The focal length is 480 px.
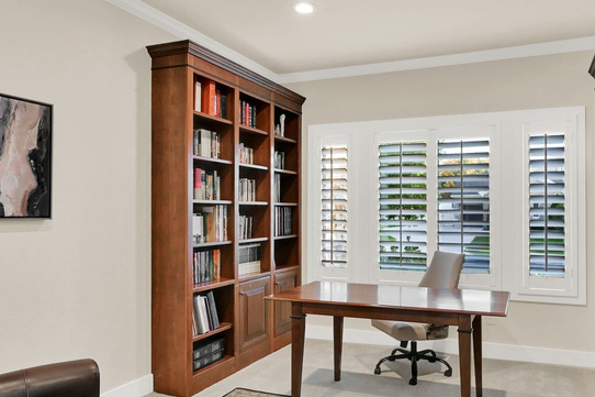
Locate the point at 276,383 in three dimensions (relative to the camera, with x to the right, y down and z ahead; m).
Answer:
(-0.14, 1.44, 3.71)

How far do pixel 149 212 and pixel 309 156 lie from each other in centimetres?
192

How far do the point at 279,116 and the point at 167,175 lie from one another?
163cm

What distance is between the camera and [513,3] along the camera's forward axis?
3.27 meters

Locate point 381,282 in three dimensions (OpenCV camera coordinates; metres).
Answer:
(0.87, 0.84, 4.69)

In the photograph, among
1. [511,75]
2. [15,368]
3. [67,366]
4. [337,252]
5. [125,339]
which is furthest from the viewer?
[337,252]

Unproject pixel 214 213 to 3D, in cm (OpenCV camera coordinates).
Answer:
(-64, 13, 401)

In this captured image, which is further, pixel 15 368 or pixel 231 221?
pixel 231 221

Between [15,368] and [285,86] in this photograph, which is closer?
[15,368]

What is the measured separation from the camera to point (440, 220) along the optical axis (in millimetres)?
4412

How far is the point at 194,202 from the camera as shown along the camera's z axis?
148 inches

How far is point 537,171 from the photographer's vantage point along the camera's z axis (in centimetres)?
400

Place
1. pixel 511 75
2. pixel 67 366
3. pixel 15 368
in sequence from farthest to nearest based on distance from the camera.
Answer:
pixel 511 75 > pixel 15 368 > pixel 67 366

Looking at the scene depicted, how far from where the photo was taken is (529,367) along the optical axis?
380 cm

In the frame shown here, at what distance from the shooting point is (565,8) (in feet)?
10.8

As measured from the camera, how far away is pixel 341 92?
16.3 feet

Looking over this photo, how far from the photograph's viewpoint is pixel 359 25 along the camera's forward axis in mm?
3815

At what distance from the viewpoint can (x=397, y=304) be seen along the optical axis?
279cm

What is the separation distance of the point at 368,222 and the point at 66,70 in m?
2.84

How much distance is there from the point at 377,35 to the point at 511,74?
1293 millimetres

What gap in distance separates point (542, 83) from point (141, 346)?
3.92 meters

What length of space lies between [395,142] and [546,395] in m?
2.59

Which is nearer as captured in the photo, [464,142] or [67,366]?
[67,366]
